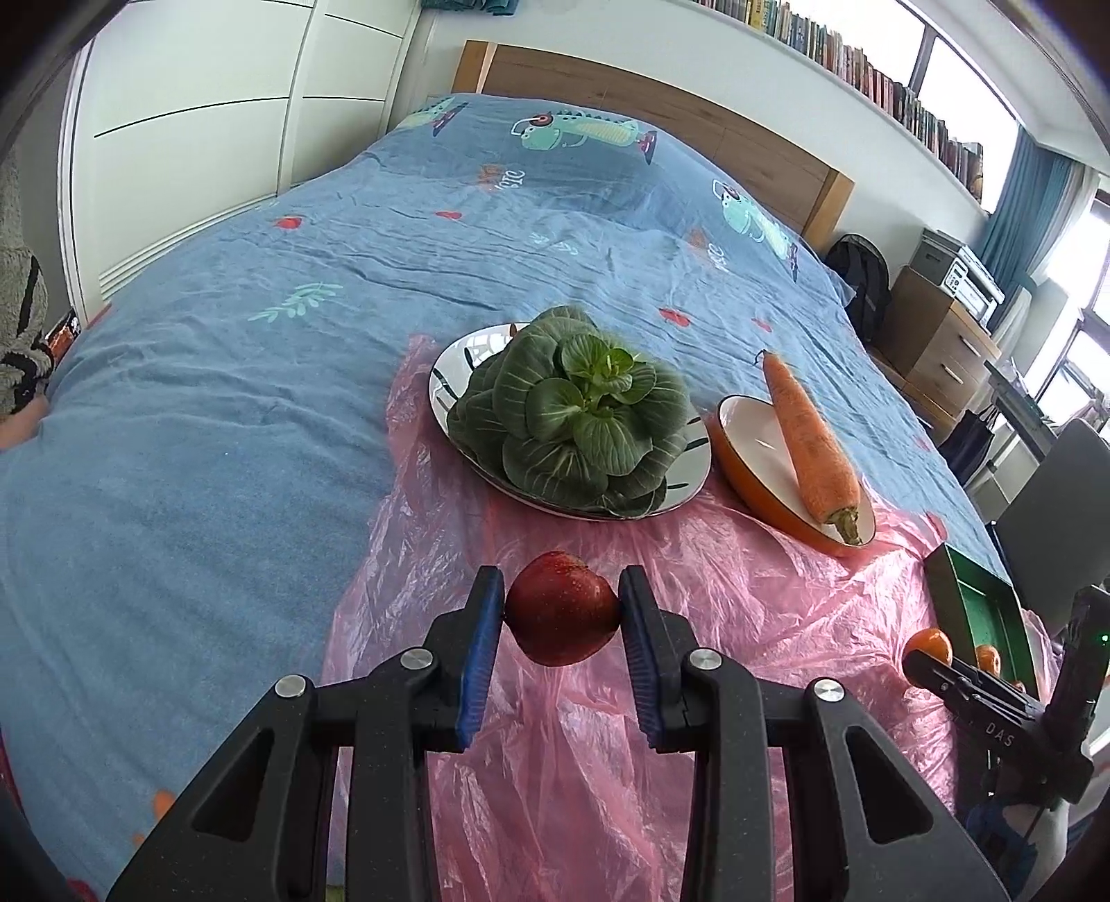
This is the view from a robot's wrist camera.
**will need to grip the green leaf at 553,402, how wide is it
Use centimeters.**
roughly 2.7 centimeters

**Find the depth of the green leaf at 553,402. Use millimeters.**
roughly 194 millimeters

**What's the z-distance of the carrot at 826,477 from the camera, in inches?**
roughly 11.1 inches

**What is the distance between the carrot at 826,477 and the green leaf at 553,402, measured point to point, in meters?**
roughly 0.231 meters

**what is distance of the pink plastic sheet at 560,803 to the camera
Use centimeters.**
roughly 11.6 centimeters

